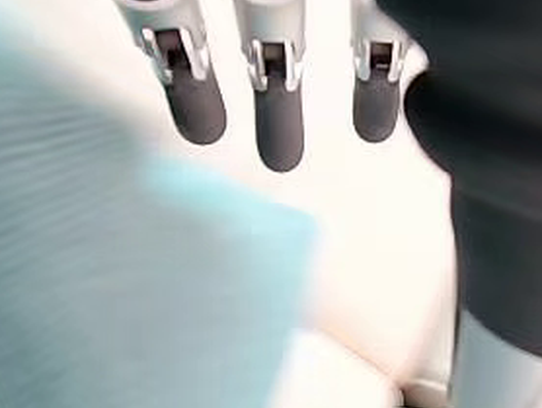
- Tell which is farther away: the spot at 478,303 or the spot at 379,51. Return JSON.
- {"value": "spot at 379,51"}
- How far from the spot at 61,407 is the spot at 379,51? Answer in cm. Return JSON.
- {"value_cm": 11.2}
- Which is the closer of the two, the spot at 515,125 or the spot at 377,104? Return JSON.
- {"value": "spot at 515,125"}
- Depth estimate for the spot at 271,151, please. Answer in cm. Return JSON.
- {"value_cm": 17.8}
- How much distance separates the camera from the spot at 61,407? Answer in cm. Return JSON.
- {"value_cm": 14.1}
- Tell me if the spot at 287,55 is nearer to the camera than 10 cm. Return JSON.
- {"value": false}
- Work out how far the spot at 287,55 is from the spot at 478,303. Answer in cm. Return JSON.
- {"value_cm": 9.8}
